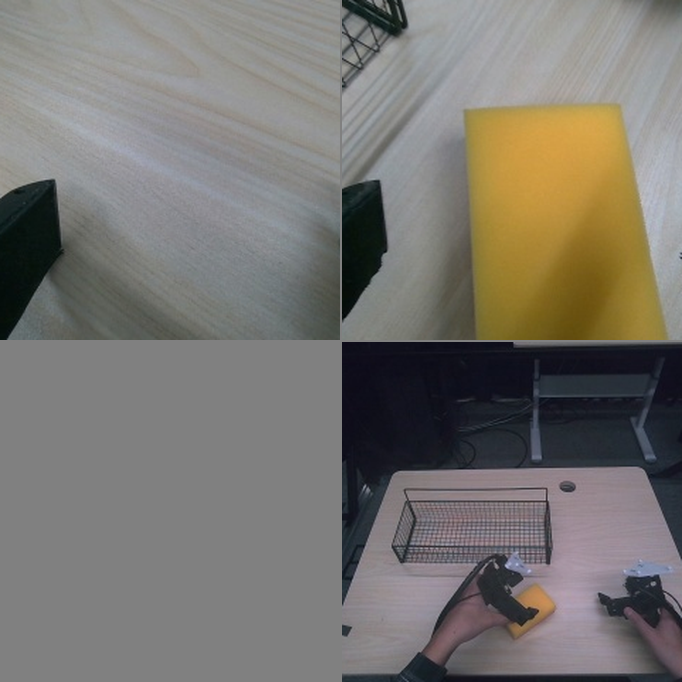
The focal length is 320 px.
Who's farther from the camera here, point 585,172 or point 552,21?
Point 552,21.
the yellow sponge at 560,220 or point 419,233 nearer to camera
The yellow sponge at 560,220.
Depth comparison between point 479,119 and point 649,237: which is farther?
Point 649,237.
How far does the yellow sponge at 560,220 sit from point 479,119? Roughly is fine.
52 mm.
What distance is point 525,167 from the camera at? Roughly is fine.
125 mm.
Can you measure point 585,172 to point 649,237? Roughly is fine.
60 mm.
